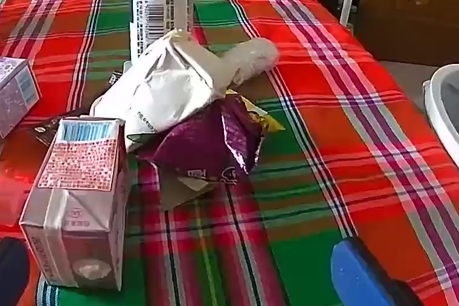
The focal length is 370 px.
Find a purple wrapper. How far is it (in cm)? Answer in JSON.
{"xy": [215, 141], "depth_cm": 18.0}
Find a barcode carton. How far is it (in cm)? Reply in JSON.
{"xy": [160, 20], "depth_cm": 24.9}
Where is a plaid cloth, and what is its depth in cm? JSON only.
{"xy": [245, 262], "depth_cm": 17.6}
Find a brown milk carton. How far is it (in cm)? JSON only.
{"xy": [79, 201], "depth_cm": 14.3}
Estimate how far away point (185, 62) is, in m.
0.172
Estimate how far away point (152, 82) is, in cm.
18.0
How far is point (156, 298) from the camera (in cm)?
16.2
